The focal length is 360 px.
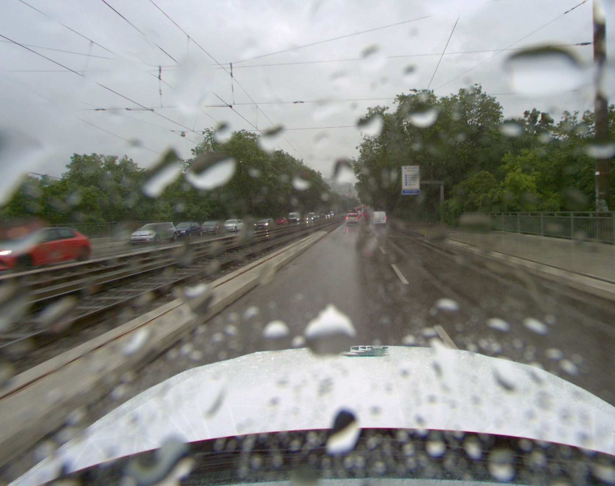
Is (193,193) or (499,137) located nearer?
(499,137)

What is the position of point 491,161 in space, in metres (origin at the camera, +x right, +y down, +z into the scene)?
(16.66, -7.22, 29.78)

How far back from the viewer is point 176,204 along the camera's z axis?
5624 centimetres

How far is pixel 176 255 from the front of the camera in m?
14.1

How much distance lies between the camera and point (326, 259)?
12143 mm

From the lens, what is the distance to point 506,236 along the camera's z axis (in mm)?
20120

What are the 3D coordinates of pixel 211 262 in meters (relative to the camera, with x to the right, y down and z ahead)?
(-2.89, 0.56, 11.73)

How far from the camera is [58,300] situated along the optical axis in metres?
6.88

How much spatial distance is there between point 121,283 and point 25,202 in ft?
96.4

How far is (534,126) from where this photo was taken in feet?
115

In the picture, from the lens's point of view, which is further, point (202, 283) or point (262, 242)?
point (262, 242)

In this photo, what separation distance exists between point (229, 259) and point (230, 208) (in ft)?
160

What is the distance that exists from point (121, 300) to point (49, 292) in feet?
5.44

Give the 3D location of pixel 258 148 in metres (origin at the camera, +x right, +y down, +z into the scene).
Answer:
(-7.89, -15.80, 60.37)

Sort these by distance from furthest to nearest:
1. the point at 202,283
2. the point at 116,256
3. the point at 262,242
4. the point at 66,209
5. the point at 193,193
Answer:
the point at 193,193
the point at 66,209
the point at 262,242
the point at 116,256
the point at 202,283

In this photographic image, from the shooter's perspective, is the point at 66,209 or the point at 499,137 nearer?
the point at 499,137

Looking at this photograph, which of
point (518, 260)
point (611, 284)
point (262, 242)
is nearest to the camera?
point (611, 284)

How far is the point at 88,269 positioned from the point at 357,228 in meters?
38.8

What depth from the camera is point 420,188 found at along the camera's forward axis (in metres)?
36.8

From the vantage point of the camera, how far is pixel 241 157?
2190 inches

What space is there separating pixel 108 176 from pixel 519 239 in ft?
254

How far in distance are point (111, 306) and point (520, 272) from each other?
29.7ft

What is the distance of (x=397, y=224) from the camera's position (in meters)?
37.9
